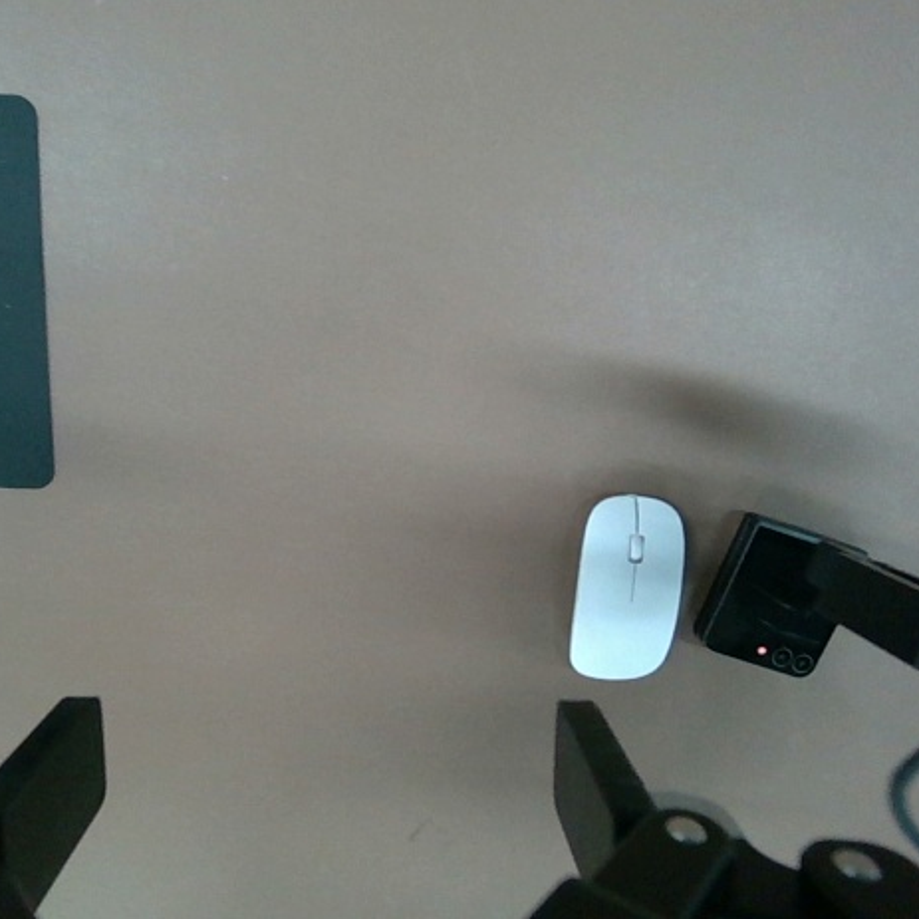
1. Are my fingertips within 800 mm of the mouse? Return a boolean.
true
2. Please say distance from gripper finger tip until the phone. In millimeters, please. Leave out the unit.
356
